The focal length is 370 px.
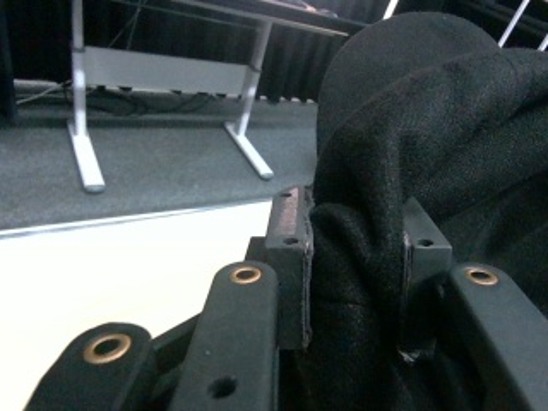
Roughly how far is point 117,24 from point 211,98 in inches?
26.57

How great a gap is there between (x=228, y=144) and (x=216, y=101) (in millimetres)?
477

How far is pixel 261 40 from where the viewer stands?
1633mm

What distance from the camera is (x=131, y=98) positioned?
2.019 metres

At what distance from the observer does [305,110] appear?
2.602m

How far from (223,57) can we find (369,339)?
6.988ft

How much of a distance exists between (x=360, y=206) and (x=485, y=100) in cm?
4.4

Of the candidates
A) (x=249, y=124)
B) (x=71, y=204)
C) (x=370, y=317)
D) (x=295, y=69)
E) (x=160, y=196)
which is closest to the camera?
(x=370, y=317)

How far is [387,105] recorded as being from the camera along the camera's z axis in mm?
88

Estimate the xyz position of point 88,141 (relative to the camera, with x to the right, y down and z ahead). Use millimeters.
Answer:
(-748, -261, 1572)

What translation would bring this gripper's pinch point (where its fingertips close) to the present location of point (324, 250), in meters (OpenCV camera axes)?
(-0.008, 0.003, -0.027)

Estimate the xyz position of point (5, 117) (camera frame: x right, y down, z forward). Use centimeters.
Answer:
(-93.4, -31.0, 138.2)

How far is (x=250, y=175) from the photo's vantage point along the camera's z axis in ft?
5.803

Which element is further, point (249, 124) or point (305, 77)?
point (305, 77)

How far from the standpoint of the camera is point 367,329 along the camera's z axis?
0.081 metres

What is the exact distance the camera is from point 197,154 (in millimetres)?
1786

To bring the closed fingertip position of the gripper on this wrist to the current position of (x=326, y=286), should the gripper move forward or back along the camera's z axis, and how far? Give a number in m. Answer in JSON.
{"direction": "back", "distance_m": 0.029}

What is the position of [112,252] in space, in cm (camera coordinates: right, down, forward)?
(-19.4, 5.7, 46.7)

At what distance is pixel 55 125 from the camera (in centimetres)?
165.2

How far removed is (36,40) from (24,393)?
1.836 m

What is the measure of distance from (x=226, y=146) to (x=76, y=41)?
76.5 cm

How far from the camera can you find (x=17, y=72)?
176.8 cm

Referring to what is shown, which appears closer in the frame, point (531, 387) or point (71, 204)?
point (531, 387)

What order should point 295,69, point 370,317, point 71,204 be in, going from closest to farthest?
1. point 370,317
2. point 71,204
3. point 295,69

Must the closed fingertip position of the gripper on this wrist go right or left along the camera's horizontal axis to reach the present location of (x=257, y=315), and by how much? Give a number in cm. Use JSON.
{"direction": "left", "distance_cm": 2.2}

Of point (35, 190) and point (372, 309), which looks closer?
point (372, 309)

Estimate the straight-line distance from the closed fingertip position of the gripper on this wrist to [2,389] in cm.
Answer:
35.8
